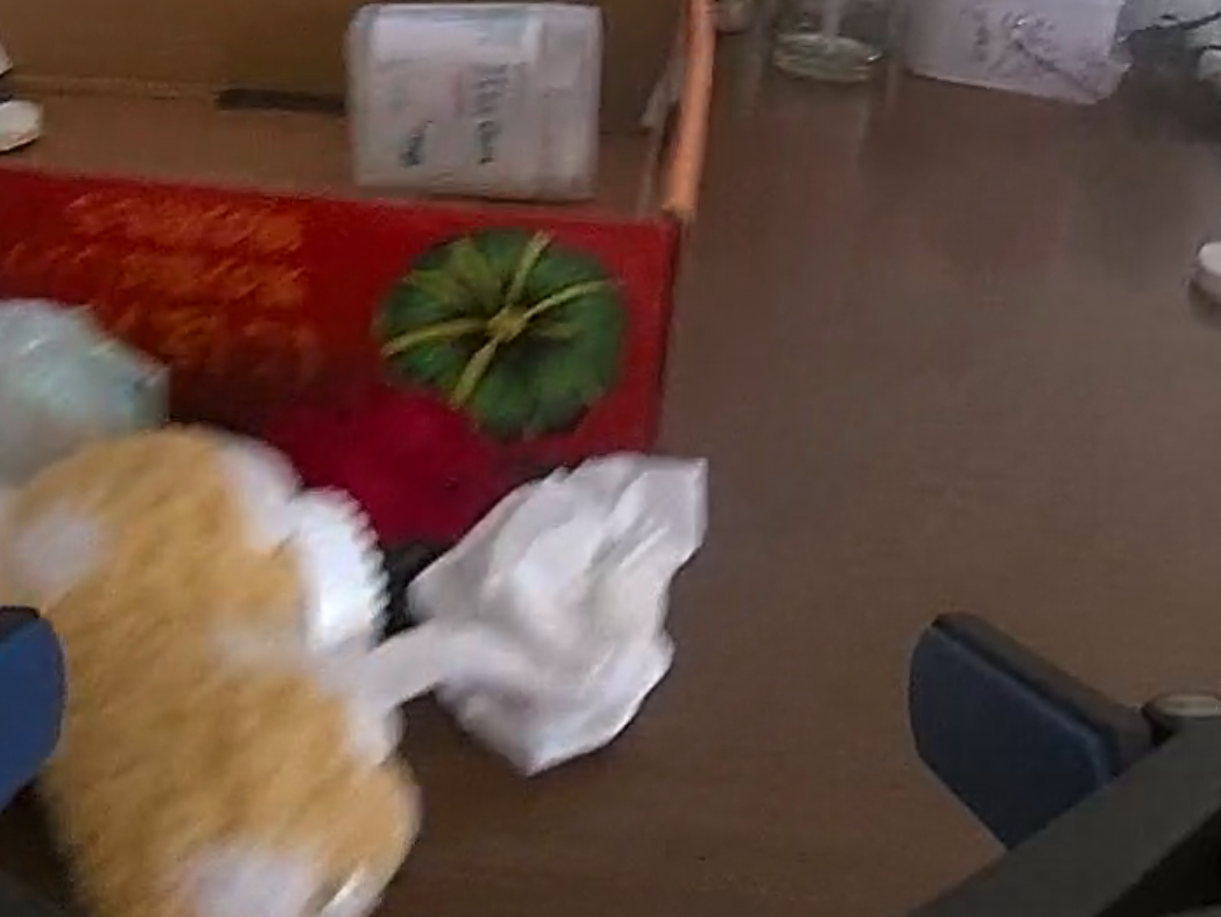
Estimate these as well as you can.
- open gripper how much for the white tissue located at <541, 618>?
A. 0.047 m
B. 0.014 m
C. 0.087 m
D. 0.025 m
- A. 0.047 m
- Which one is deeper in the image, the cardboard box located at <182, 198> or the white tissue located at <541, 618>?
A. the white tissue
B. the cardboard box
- B. the cardboard box
